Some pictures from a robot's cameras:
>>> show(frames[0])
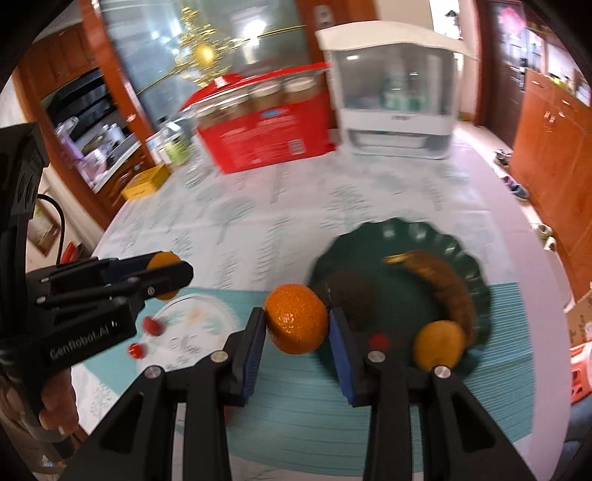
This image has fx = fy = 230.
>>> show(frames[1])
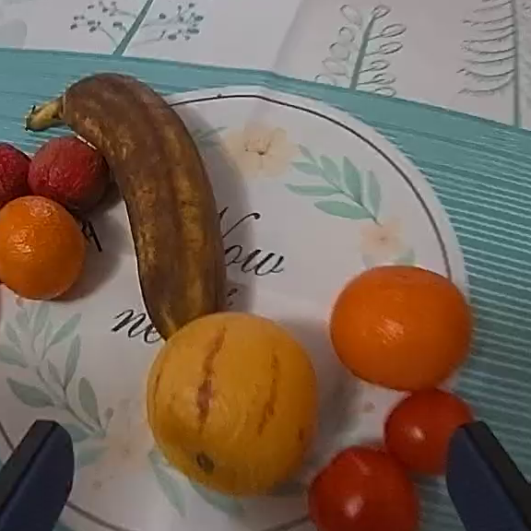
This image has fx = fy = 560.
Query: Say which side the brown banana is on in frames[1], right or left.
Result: left
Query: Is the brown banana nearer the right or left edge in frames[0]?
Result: right
